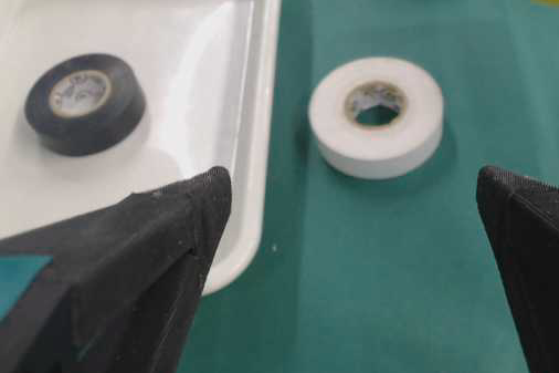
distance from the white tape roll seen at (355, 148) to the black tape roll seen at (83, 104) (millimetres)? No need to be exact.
roughly 168 millimeters

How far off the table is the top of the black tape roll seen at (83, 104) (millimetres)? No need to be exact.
roughly 25 millimeters

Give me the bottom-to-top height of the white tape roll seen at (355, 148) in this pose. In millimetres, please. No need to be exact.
roughly 21 millimeters

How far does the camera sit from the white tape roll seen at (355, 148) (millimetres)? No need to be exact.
roughly 381 millimeters

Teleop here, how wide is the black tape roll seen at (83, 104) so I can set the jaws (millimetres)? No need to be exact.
roughly 64 millimeters

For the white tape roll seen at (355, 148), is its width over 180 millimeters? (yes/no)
no

